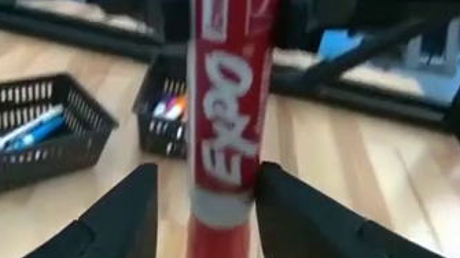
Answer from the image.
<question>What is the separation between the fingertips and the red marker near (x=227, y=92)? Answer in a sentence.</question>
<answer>The red marker near (x=227, y=92) is located 2.9 centimeters from the end effector's fingertips.</answer>
